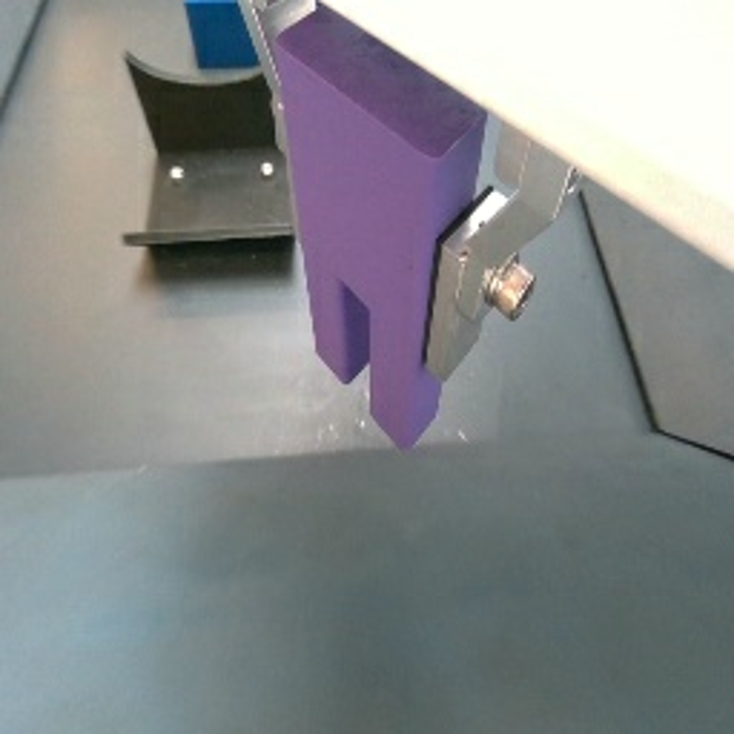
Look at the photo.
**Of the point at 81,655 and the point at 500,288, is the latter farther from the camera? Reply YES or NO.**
NO

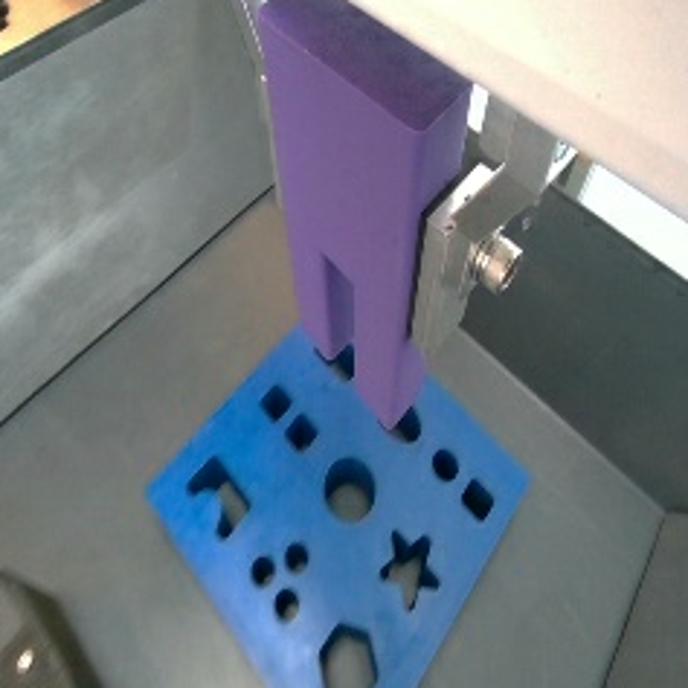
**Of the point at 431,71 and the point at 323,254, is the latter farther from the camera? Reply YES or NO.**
YES

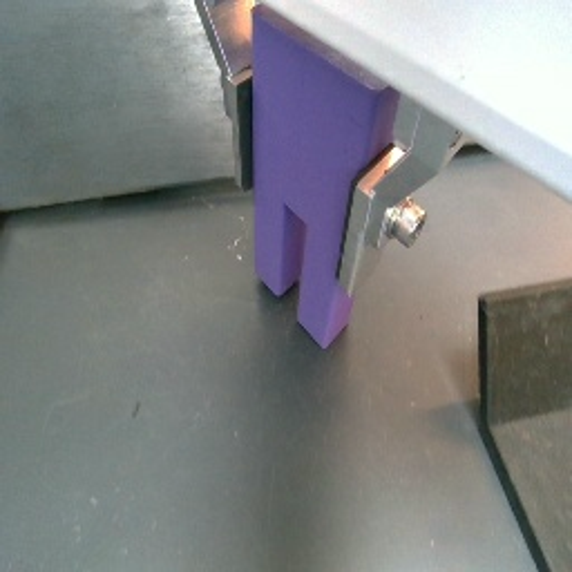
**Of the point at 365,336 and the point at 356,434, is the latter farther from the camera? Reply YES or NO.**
NO

